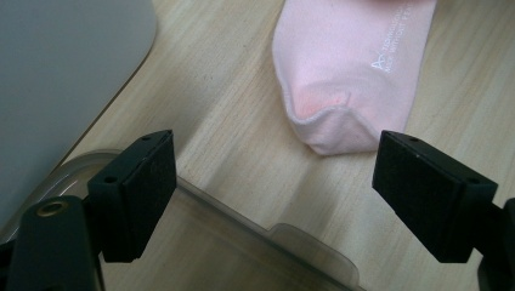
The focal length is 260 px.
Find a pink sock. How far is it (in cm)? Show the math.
Pixel: (349, 43)
Opposite edges: (278, 77), (417, 77)
Span in pixels = 417 - 278 = 139 px
Actual span ≈ 7.6 cm
Depth = focal length * actual span / span in pixels = 260 * 7.6 / 139 = 14.2 cm
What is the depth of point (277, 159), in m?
0.13
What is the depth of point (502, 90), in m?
0.14
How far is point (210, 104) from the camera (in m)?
0.13
